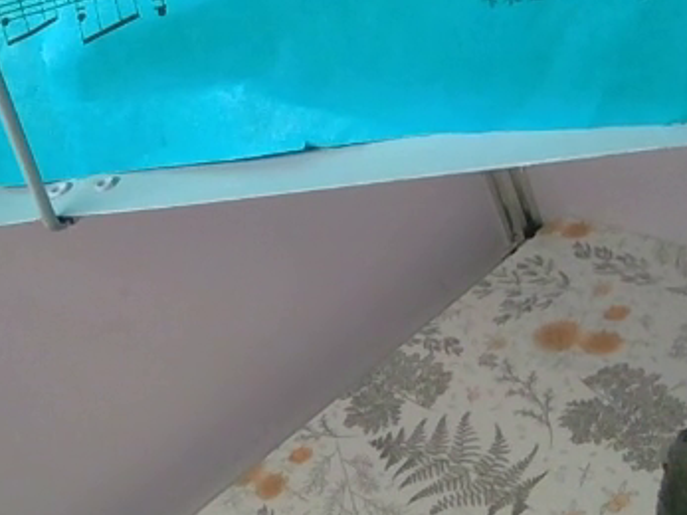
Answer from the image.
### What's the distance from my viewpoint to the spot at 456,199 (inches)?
36.8 in

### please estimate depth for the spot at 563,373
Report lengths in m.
0.754 m

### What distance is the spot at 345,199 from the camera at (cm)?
85.0 cm

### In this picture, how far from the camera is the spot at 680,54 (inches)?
4.3 in

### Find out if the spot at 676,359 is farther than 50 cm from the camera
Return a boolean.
true

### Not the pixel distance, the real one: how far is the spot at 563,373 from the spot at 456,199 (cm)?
25.0 cm

